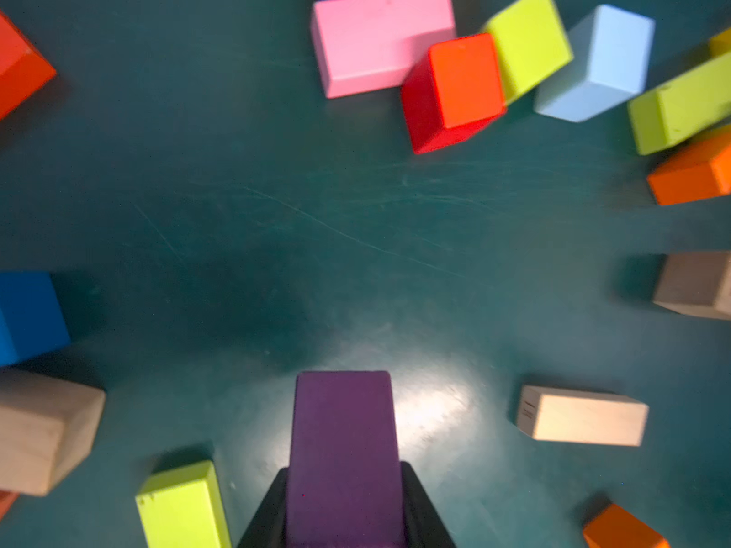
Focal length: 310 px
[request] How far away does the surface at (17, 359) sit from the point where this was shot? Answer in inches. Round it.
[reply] That's 4 in.
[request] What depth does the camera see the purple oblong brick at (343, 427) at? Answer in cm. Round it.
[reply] That's 8 cm.
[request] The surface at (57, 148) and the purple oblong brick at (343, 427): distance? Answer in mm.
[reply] I'd say 153 mm.
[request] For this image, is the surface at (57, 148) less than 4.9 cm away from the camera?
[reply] Nope.
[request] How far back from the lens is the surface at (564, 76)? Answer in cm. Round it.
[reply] It's 16 cm away.
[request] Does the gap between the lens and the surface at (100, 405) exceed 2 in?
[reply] Yep.
